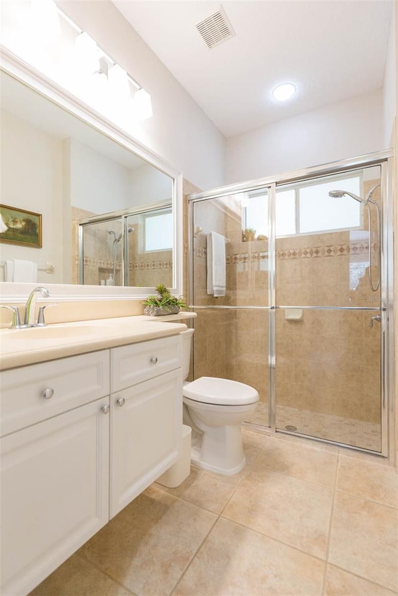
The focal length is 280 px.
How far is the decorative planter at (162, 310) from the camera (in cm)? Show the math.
Opposite edges: (143, 311), (180, 310)
Real size ≈ 22.7 cm
Size in the image = sqrt((180 - 143)^2 + (311 - 310)^2) = 37 px
Distance from the camera = focal length * real size / size in the image = 280 * 22.7 / 37 = 171.8 cm
